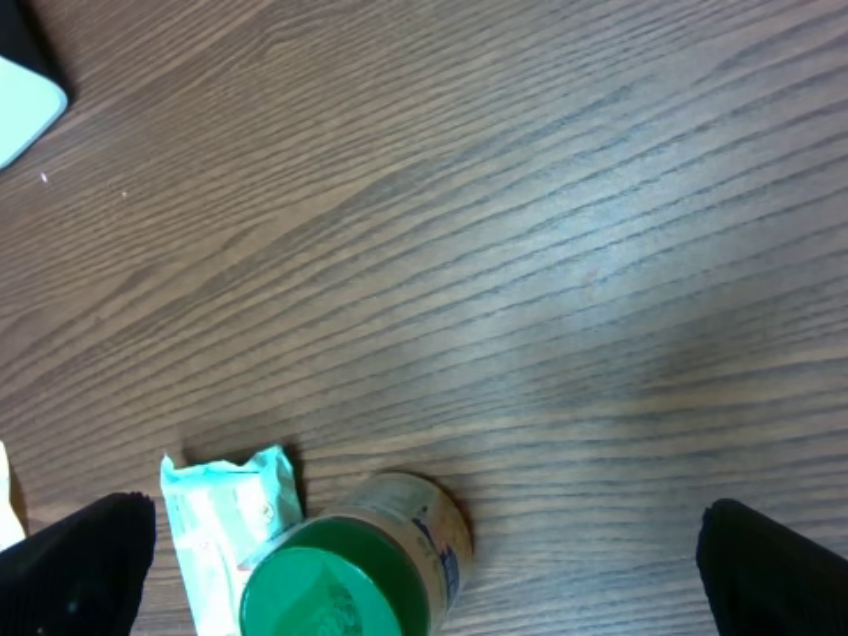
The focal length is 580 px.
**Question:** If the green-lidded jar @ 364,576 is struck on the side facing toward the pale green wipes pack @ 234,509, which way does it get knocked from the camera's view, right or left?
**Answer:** right

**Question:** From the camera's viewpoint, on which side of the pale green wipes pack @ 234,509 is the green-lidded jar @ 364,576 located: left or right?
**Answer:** right

